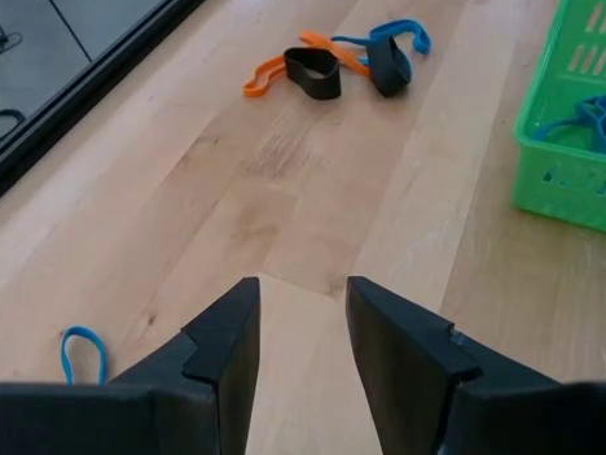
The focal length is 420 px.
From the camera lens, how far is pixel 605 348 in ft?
0.63

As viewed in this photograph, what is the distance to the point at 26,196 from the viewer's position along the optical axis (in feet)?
0.93

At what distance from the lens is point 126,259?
243 mm

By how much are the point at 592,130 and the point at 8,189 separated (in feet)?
1.28

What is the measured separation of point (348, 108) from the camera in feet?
1.00

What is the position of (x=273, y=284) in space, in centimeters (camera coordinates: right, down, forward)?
(-1.6, 3.0, 22.4)

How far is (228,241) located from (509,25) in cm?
28.3

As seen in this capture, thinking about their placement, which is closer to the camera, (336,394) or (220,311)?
(220,311)

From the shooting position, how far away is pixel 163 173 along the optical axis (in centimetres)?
28.4

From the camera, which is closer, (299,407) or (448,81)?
(299,407)

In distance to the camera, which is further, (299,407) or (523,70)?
(523,70)

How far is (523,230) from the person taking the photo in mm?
231

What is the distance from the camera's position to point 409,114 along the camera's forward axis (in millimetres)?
294

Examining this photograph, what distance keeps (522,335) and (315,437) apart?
0.10 m

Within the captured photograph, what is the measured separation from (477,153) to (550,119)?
5.4 centimetres

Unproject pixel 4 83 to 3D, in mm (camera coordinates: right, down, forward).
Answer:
(-1471, -710, 1931)

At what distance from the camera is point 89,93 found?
0.34 m

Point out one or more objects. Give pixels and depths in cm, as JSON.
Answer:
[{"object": "green basket", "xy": [605, 136], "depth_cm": 24.6}]
